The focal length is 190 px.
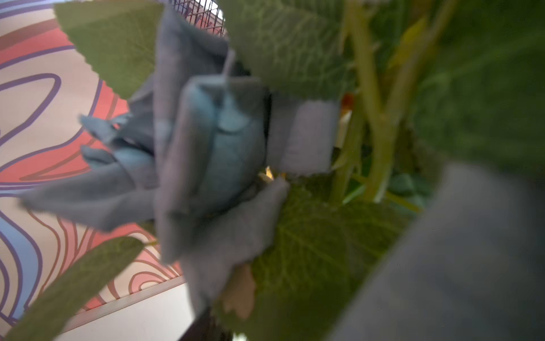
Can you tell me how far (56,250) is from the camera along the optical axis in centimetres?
25.2

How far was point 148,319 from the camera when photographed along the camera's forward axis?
0.988 ft

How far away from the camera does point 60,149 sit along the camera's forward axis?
0.742ft

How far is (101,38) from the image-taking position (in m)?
0.068

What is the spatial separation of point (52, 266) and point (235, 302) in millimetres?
361

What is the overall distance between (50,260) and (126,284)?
0.118m

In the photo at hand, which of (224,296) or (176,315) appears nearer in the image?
(224,296)

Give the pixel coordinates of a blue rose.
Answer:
[212, 148]

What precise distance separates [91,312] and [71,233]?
12.6cm

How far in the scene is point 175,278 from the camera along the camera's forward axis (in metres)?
0.386

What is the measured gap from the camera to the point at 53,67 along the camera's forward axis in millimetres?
202

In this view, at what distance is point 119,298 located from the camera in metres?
0.328

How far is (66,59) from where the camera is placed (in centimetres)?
20.7

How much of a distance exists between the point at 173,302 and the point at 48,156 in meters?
0.275

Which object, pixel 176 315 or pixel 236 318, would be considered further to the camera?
pixel 176 315

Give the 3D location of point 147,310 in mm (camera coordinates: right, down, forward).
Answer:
(-207, 220, 312)

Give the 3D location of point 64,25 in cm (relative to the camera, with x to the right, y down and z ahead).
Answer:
(-7.0, -4.4, 6.3)
